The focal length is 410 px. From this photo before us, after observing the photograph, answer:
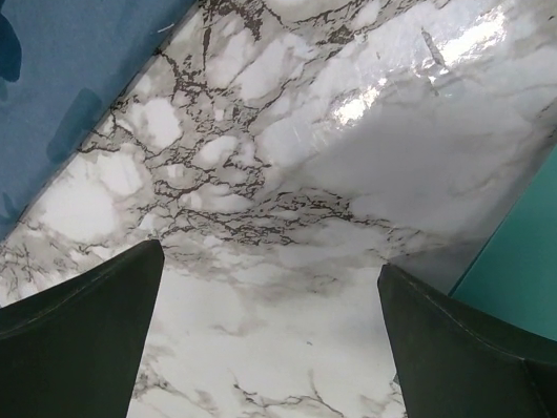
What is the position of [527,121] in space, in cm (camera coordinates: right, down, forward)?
(6.8, -2.4, 11.3)

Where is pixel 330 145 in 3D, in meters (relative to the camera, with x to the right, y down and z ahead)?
(0.018, -0.022, 0.145)

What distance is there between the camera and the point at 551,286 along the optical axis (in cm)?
11.6

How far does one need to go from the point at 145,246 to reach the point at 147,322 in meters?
0.027

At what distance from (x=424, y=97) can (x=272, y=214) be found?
7.4 centimetres

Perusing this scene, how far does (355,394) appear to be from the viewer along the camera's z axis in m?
0.181

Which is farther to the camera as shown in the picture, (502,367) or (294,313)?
(294,313)

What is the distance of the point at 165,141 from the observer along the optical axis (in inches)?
7.31

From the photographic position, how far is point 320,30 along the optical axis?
133mm

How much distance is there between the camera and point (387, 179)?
0.456 feet

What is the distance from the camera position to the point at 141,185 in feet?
0.673

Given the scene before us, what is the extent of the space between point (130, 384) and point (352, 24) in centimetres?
13.1

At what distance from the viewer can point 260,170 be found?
165 millimetres

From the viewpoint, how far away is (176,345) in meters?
0.241

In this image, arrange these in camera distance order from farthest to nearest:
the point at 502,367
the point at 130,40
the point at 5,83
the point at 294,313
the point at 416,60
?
the point at 5,83, the point at 294,313, the point at 130,40, the point at 416,60, the point at 502,367

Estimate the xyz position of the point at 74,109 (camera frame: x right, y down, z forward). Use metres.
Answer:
(-0.095, -0.046, 0.192)

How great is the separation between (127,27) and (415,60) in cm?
10.7

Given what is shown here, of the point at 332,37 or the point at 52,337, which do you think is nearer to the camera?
the point at 52,337

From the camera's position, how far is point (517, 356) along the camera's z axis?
0.067 m

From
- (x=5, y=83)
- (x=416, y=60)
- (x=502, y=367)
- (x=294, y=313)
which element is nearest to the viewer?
(x=502, y=367)

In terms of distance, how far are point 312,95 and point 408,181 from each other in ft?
0.143

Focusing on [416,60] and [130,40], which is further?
[130,40]
